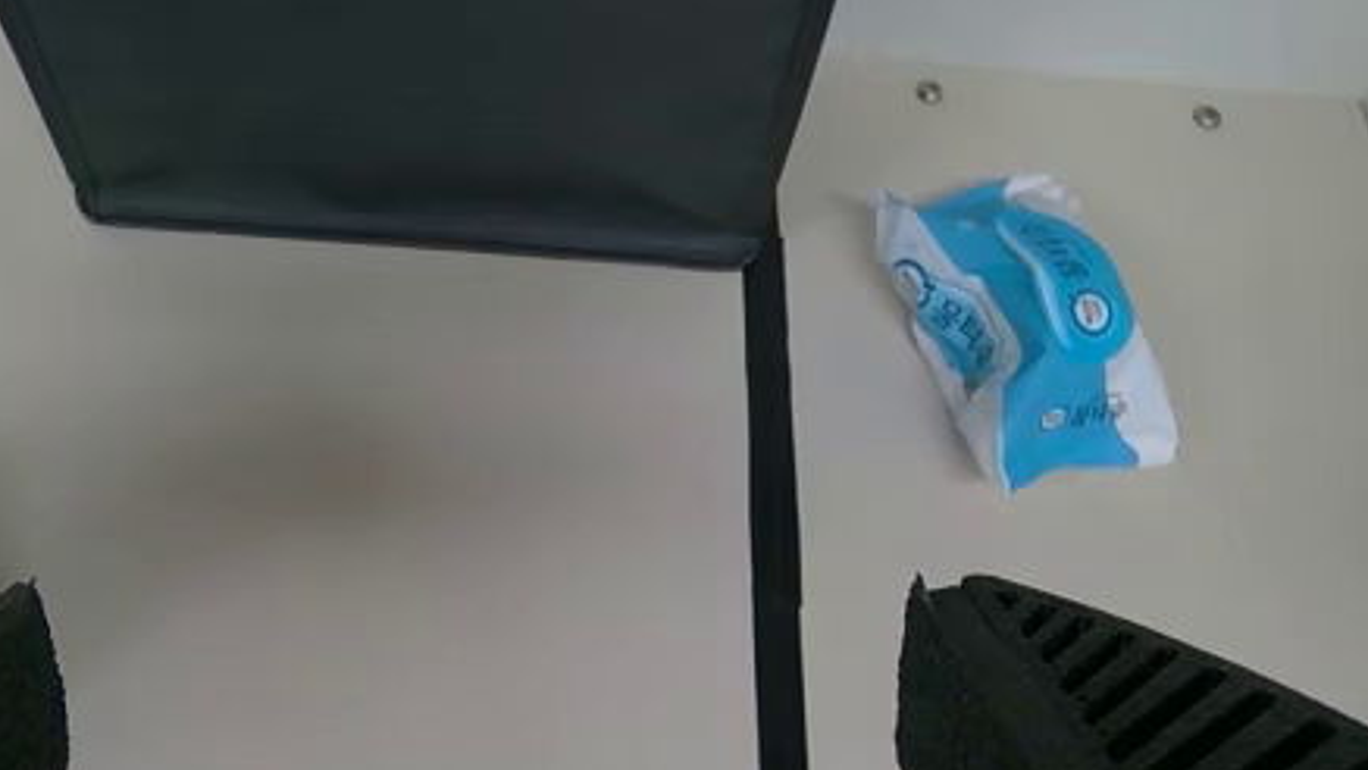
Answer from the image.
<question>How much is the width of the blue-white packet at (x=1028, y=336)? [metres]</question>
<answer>Approx. 0.081 metres</answer>
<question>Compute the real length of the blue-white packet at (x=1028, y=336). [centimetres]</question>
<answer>Approx. 12.9 centimetres</answer>
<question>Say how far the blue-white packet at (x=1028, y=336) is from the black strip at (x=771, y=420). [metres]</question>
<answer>Approx. 0.104 metres</answer>
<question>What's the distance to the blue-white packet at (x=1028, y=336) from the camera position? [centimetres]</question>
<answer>Approx. 46.4 centimetres</answer>
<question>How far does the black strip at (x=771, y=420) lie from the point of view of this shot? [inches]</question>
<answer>Approx. 19.9 inches</answer>
